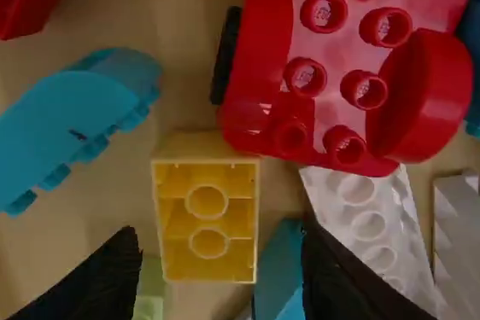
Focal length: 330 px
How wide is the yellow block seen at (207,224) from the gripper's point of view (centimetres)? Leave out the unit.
3.2
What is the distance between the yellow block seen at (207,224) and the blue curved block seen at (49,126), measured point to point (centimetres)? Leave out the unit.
5.5
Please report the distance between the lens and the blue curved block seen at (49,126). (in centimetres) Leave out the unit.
8.6
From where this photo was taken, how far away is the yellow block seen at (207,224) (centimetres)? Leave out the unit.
10.6
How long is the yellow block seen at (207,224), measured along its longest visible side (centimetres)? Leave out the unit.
5.0
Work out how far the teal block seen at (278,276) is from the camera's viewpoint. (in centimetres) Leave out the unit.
11.6
